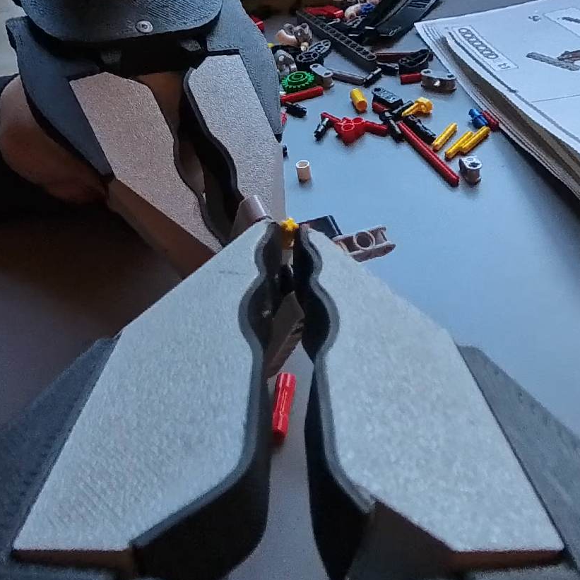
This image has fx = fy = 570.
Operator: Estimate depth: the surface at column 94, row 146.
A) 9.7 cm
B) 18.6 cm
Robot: B
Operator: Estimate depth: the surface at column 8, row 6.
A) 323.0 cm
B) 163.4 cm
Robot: A
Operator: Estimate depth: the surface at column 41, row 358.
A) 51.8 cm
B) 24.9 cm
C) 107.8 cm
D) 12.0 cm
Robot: B
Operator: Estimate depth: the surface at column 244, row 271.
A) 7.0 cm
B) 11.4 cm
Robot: B
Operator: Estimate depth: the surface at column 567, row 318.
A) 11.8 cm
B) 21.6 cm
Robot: B
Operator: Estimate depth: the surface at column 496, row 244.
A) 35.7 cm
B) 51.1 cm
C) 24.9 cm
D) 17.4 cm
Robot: C
